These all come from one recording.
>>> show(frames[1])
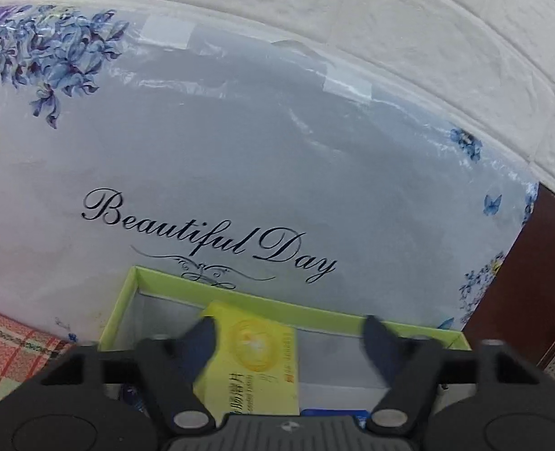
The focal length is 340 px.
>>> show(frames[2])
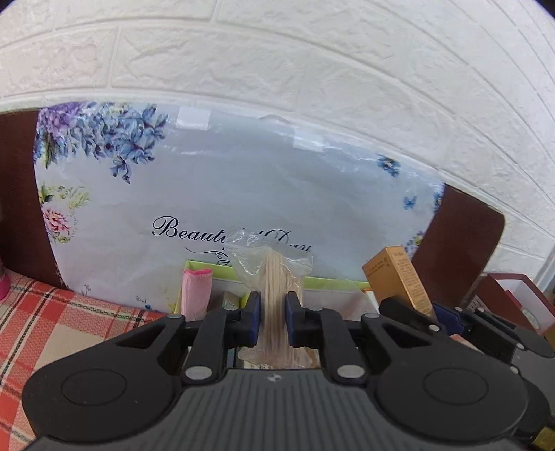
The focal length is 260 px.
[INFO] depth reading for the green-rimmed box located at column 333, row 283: 0.31 meters.
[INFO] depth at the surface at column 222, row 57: 0.20 meters.
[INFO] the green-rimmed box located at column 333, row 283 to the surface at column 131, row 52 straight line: 0.35 meters.
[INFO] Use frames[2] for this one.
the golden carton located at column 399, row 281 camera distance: 0.16 meters.
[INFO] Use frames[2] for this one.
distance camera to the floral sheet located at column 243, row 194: 0.25 meters.
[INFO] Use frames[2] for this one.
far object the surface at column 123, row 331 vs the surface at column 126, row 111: The surface at column 123, row 331.
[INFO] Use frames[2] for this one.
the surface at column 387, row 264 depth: 0.18 meters.
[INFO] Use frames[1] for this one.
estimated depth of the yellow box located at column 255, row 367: 0.22 meters.
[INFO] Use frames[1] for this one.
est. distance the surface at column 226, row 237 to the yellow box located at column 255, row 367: 0.09 meters.
